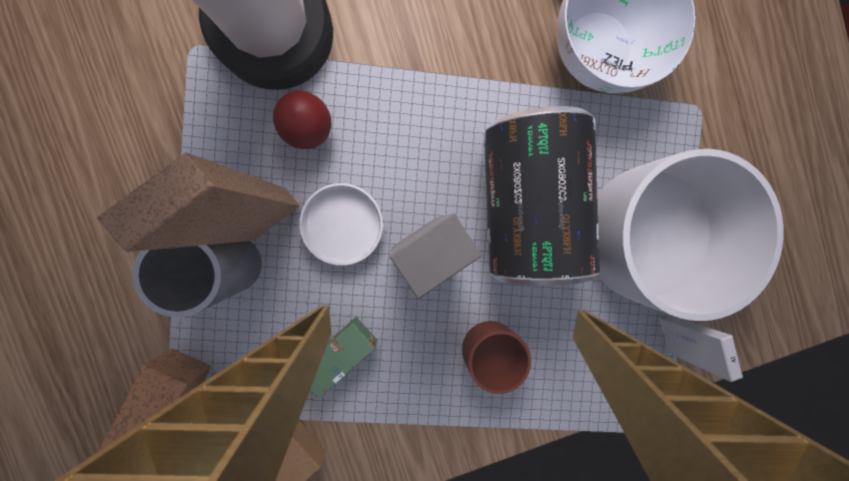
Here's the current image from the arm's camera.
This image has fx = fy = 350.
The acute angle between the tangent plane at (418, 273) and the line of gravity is 90°.
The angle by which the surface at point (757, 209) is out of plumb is 1°.
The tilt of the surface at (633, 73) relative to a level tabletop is 47°.
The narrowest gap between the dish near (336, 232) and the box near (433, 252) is 10 millimeters.
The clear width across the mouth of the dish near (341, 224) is 58 millimeters.
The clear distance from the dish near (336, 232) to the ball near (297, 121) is 28 millimeters.
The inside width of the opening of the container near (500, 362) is 43 millimeters.
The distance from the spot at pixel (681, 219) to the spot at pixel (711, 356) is 109 millimeters.
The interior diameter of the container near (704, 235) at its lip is 110 millimeters.
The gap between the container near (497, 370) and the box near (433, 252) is 63 millimeters.
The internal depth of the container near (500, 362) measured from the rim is 24 millimeters.
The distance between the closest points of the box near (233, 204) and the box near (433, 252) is 77 millimeters.
